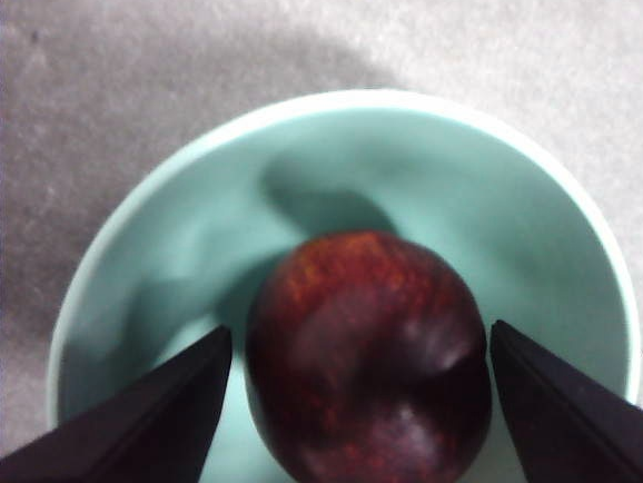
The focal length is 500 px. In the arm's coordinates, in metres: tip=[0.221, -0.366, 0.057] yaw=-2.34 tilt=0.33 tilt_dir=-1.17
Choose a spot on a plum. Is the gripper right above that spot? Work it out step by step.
Plum: at (369, 357)
Going straight down, the gripper lands at: (367, 337)
Offset right in the image: about -0.002 m
Offset up in the image: about 0.004 m
Image right, in the arm's axes = (cos(yaw), sin(yaw)) = (cos(-2.34), sin(-2.34)) = (-0.696, -0.718)
Image up, in the arm's axes = (-sin(yaw), cos(yaw)) = (0.718, -0.696)
Move = offset right * image right + offset up * image up = -0.002 * (-0.696, -0.718) + 0.004 * (0.718, -0.696) = (0.004, -0.001) m
Goal = tip + move = (0.221, -0.366) + (0.004, -0.001) = (0.225, -0.367) m
Length of the move = sqrt(0.004^2 + (-0.001)^2) = 0.004 m
Lined up (within 0.02 m)? 0.004 < 0.02, so yes
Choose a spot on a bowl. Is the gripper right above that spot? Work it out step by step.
Bowl: at (166, 238)
Going straight down, the gripper lands at: (367, 337)
Offset right in the image: about -0.046 m
Offset up in the image: about 0.025 m
Image right, in the arm's axes = (cos(yaw), sin(yaw)) = (cos(-2.34), sin(-2.34)) = (-0.696, -0.718)
Image up, in the arm's axes = (-sin(yaw), cos(yaw)) = (0.718, -0.696)
Move = offset right * image right + offset up * image up = -0.046 * (-0.696, -0.718) + 0.025 * (0.718, -0.696) = (0.050, 0.016) m
Goal = tip + move = (0.221, -0.366) + (0.050, 0.016) = (0.271, -0.350) m
Length of the move = sqrt(0.050^2 + 0.016^2) = 0.052 m
Lined up (within 0.02 m)? 0.052 >= 0.02, so no
